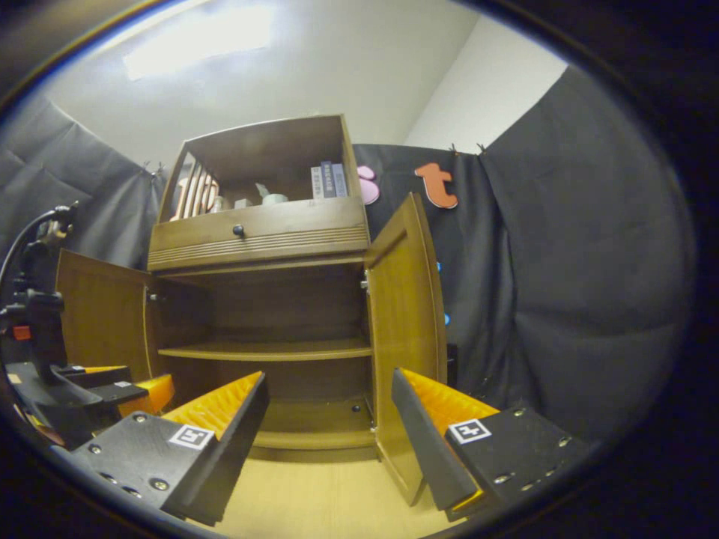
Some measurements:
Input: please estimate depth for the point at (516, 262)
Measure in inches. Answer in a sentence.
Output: That's 38.6 inches.
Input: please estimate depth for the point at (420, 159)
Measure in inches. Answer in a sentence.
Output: That's 45.6 inches.
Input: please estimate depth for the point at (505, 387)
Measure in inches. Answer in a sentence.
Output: That's 35.5 inches.
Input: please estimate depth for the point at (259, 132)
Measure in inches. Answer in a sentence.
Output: That's 26.7 inches.
